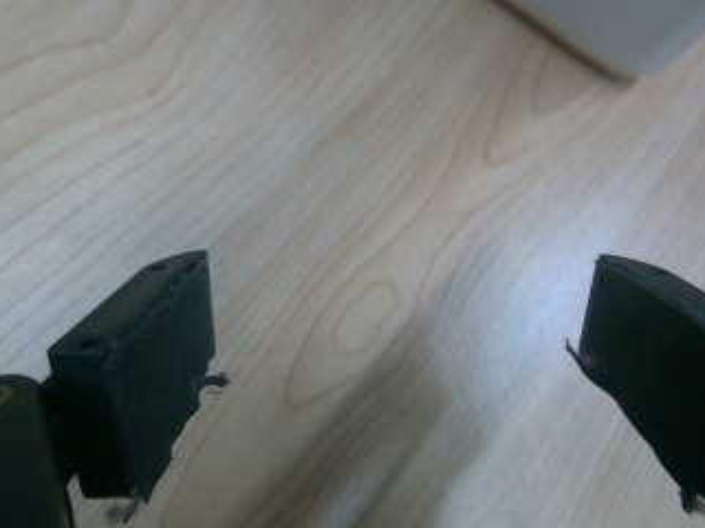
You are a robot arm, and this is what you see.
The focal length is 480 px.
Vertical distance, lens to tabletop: 13 cm
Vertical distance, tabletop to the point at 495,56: 0 cm
